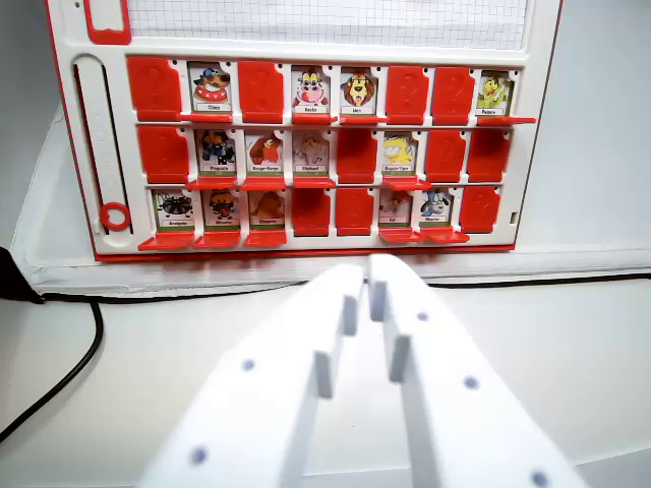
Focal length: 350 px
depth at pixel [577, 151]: 0.282 metres
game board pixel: [305, 132]
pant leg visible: NO
